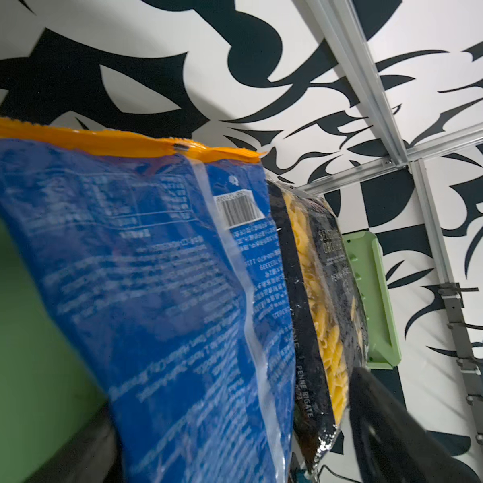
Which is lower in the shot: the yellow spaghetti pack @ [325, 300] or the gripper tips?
the gripper tips

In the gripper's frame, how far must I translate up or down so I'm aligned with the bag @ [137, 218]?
up 37 mm

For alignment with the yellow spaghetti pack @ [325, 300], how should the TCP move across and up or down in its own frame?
right 83 mm / down 99 mm

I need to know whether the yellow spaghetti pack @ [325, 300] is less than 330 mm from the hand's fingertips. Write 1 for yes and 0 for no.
1

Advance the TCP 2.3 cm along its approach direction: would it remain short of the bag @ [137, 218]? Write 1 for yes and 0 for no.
1

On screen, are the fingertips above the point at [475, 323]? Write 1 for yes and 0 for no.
0

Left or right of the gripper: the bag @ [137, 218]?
left

